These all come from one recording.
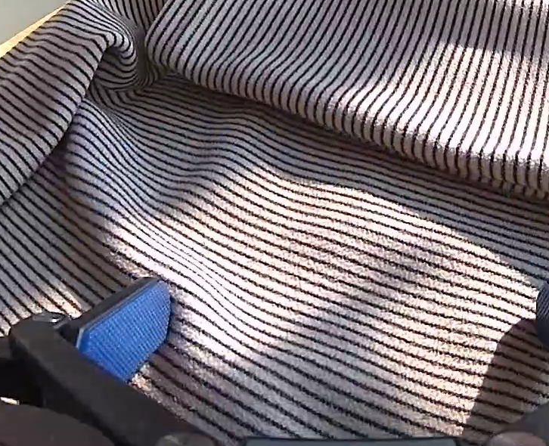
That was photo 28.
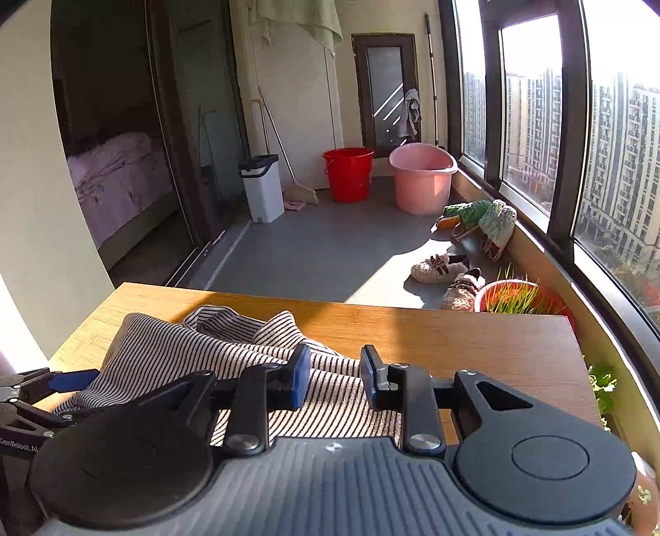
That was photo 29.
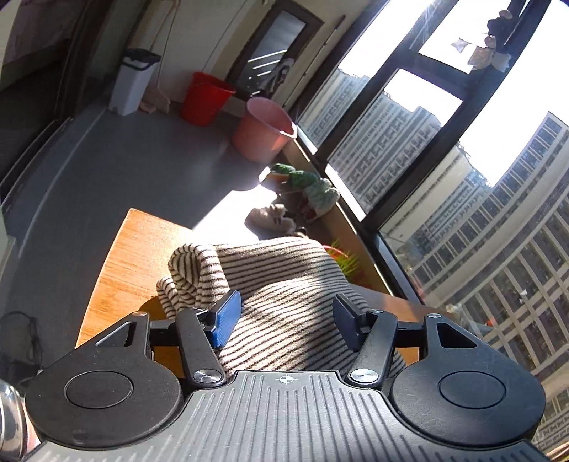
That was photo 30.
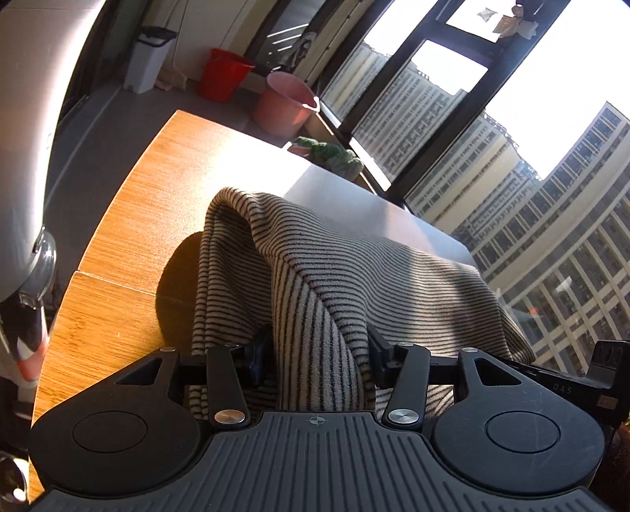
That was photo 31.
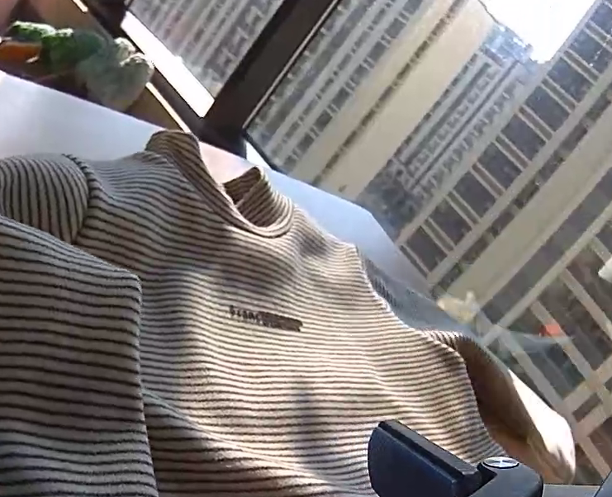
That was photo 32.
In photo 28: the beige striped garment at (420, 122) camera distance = 7.3 inches
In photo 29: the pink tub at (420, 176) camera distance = 62.4 inches
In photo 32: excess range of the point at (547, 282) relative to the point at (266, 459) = 34.1 inches
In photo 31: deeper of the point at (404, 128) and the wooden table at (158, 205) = The point at (404, 128)
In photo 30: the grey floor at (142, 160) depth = 44.4 inches
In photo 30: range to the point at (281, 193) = 63.4 inches
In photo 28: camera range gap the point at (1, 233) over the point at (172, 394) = 1.9 inches
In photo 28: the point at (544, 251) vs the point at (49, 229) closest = The point at (544, 251)
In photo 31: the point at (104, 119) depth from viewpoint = 39.0 inches
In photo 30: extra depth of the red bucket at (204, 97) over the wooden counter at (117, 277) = 54.7 inches
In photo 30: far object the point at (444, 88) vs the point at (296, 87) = The point at (296, 87)
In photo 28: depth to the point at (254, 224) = 7.1 inches
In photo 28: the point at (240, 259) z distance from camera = 6.7 inches
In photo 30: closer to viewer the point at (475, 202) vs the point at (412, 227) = The point at (475, 202)
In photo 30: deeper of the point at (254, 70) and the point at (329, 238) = The point at (254, 70)
